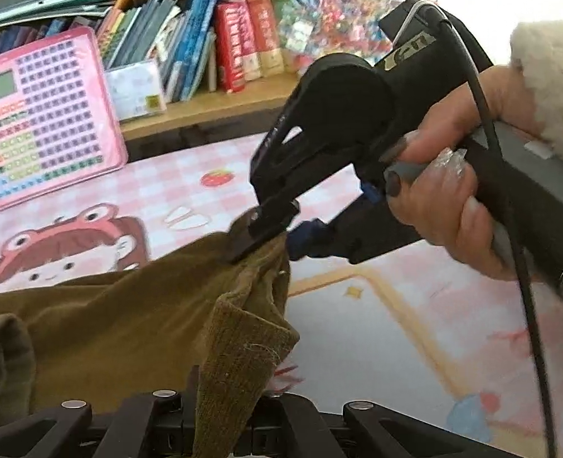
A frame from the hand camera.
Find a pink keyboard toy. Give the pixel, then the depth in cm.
(9, 128), 46.2 centimeters
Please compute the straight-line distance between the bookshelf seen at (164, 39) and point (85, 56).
about 12.1 centimeters
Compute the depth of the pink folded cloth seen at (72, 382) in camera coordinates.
no pink folded cloth visible
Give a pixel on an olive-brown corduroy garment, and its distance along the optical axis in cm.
(87, 335), 24.8 centimeters
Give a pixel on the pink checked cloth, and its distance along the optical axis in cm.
(388, 335), 26.7 centimeters
